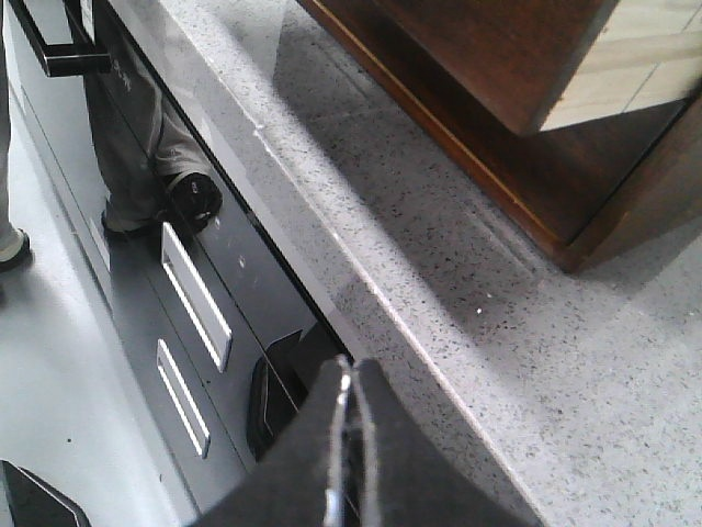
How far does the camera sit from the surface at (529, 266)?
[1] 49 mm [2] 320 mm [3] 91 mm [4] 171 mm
[2] 320 mm
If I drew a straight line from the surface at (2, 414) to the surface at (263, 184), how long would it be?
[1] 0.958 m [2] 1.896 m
[1] 0.958 m
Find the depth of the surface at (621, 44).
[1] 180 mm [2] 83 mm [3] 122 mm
[1] 180 mm
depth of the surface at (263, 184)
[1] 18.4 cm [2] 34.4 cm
[2] 34.4 cm
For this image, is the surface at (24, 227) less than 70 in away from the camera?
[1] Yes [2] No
[1] Yes
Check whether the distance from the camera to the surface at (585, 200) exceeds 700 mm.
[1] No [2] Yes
[1] No
